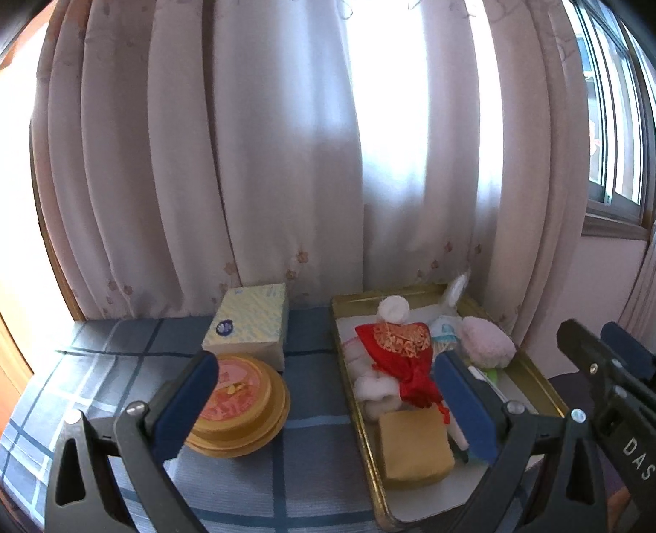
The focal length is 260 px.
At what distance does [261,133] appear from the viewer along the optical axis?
26.9cm

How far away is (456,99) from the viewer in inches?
10.05

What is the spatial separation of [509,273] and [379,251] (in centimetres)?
18.9

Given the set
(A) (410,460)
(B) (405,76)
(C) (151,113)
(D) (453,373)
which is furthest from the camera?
(B) (405,76)

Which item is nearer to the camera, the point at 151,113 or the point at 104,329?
the point at 151,113

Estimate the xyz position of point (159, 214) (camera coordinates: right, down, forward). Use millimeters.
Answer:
(-229, -74, 297)

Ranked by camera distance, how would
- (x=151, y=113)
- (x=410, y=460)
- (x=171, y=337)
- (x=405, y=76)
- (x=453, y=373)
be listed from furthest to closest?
(x=171, y=337) → (x=405, y=76) → (x=151, y=113) → (x=410, y=460) → (x=453, y=373)

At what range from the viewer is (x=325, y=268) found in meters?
0.365

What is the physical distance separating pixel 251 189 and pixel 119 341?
315mm

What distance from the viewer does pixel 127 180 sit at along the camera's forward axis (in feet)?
0.852

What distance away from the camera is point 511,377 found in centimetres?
21.3

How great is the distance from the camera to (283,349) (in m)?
0.292

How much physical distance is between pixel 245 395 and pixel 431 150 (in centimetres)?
34.7

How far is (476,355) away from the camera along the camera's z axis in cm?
20.7

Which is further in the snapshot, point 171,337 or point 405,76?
point 171,337

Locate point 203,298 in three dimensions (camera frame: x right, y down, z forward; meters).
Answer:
(-0.189, 0.047, 0.360)

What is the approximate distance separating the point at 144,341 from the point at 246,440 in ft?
0.859

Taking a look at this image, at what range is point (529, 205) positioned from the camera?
9.25 inches

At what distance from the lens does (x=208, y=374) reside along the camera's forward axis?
88mm

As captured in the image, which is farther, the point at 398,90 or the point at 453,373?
the point at 398,90

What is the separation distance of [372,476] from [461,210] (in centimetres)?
34.6

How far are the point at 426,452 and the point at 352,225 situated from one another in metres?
0.273

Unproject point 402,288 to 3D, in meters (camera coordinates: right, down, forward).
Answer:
(0.101, 0.030, 0.345)
